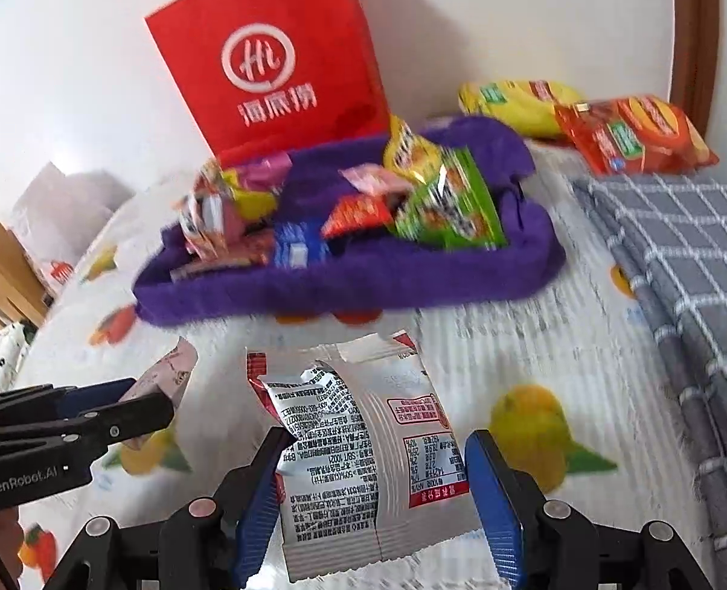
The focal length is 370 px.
estimated depth of the silver packet at (367, 468) (millimetres)	99
sensor-to-pixel (499, 303) distance (millimetres)	228
pixel (608, 85) depth (millimetres)	404
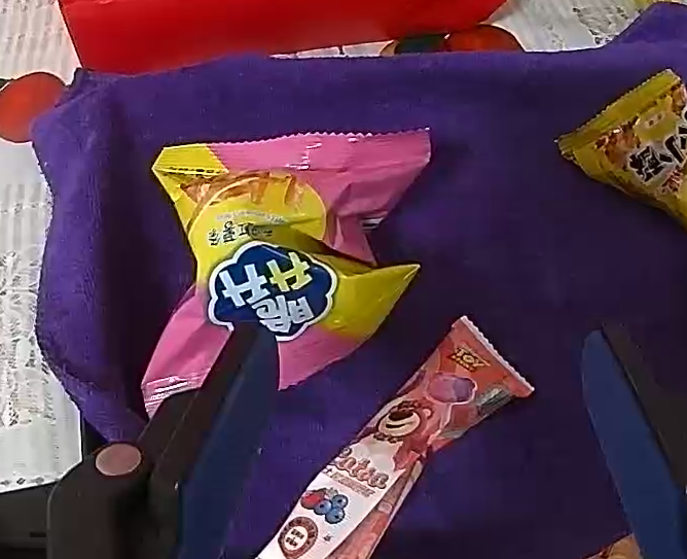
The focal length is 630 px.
estimated depth of pixel (493, 117) (millimetres)	273
sensor-to-pink-and-yellow bag at (278, 251) distance (millimetres)	183
the pink strawberry stick packet at (388, 457) depth (millimetres)	186
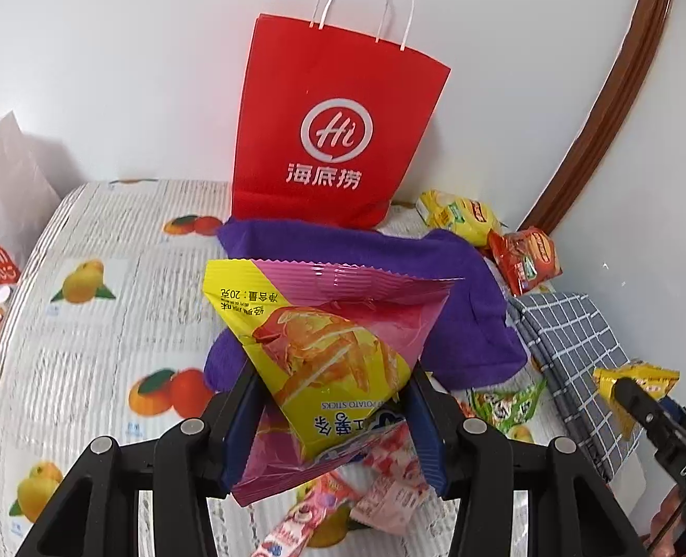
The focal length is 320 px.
estimated depth of the fruit-print tablecloth at (93, 338) (millimetres)	243
sensor-to-red paper bag at (338, 130) distance (millimetres)	341
the green pack at (505, 404) depth (millimetres)	283
